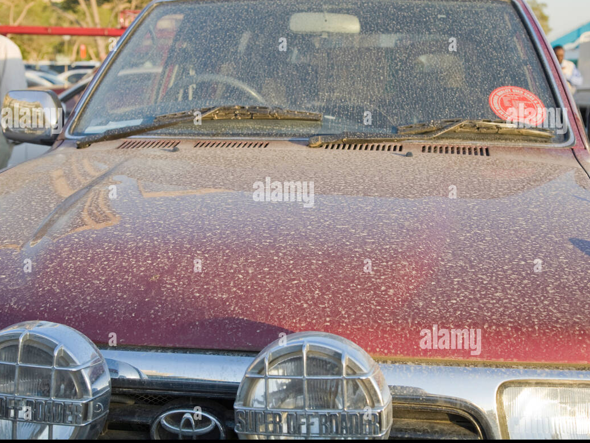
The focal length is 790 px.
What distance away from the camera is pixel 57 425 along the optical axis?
1317mm

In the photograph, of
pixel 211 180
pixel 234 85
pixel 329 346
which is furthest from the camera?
pixel 234 85

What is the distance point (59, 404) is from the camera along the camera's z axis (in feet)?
4.31

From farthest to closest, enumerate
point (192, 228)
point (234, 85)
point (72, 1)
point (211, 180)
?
point (72, 1), point (234, 85), point (211, 180), point (192, 228)

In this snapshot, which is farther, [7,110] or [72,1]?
[72,1]

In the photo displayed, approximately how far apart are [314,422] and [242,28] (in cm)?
187

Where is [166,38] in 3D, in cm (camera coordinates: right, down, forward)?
(-48, -69, 295)

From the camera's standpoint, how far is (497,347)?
1.39m

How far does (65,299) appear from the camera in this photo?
4.94 ft

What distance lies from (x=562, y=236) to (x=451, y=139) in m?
0.76

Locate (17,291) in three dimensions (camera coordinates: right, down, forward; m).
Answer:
(-0.55, 0.14, 1.55)

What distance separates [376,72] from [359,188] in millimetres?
760

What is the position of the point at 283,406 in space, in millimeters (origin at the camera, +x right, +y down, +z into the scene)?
(-19, 300, 1275)

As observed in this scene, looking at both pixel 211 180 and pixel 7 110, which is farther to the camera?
pixel 7 110

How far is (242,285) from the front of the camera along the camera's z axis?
1495 millimetres

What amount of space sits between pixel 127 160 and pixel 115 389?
3.45 ft

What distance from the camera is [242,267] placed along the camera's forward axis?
60.7 inches

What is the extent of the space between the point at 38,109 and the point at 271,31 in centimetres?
87

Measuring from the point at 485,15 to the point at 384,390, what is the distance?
1850mm

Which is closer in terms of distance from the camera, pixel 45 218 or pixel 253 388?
pixel 253 388

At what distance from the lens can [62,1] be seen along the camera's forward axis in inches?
1570

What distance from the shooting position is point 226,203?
187 cm

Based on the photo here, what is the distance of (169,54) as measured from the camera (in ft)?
9.55
